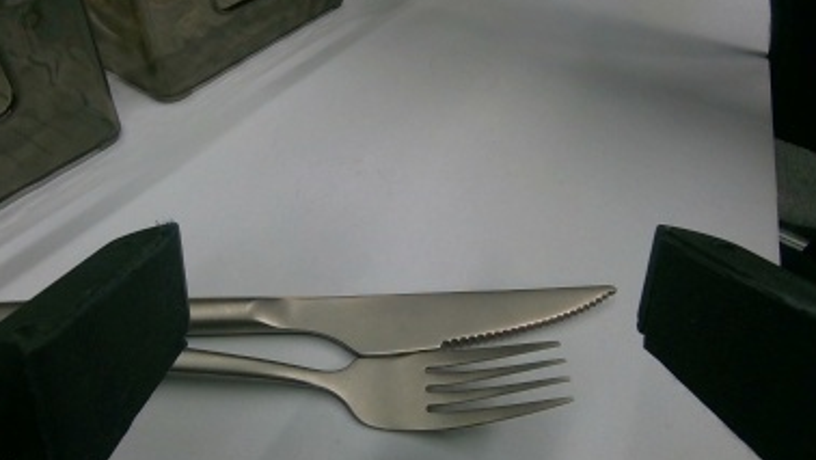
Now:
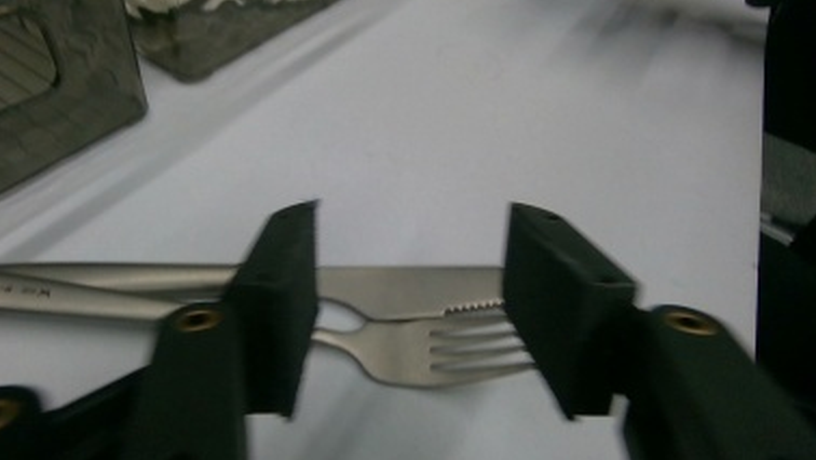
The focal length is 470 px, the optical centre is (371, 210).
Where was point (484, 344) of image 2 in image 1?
[492, 380]
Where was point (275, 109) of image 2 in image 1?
[258, 126]
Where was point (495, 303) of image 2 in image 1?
[499, 332]
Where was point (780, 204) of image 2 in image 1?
[786, 207]
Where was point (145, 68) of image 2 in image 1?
[119, 87]
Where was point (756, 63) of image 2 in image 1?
[762, 65]
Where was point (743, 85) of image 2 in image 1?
[751, 88]
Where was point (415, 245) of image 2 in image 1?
[409, 269]
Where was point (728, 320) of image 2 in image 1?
hidden
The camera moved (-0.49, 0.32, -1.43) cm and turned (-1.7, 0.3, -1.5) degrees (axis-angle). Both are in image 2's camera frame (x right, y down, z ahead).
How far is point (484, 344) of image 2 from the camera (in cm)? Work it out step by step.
Same point in image 1: (492, 380)
Lens distortion: small
Corrected for the turn = (492, 380) rotated by (1.7, -0.3, 1.5) degrees = (484, 367)
Parallax in y = 367 - 344 = 23 px
Pixels from centre = 367 - 210 = 157 px
Depth = (focal length * move down - pixels from centre * move ahead) / parallax = (470 * 0.32 - 157 * (-1.43)) / 23 = (150.4 - (-224.51)) / 23 = 374.91 / 23 = 16.3 cm
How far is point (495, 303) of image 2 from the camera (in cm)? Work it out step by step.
Same point in image 1: (499, 332)
Lens distortion: small
Corrected for the turn = (499, 332) rotated by (1.7, -0.3, 1.5) degrees = (492, 320)
Parallax in y = 320 - 303 = 17 px
Pixels from centre = 320 - 210 = 110 px
Depth = (focal length * move down - pixels from centre * move ahead) / parallax = (470 * 0.32 - 110 * (-1.43)) / 17 = (150.4 - (-157.3)) / 17 = 307.7 / 17 = 18.1 cm
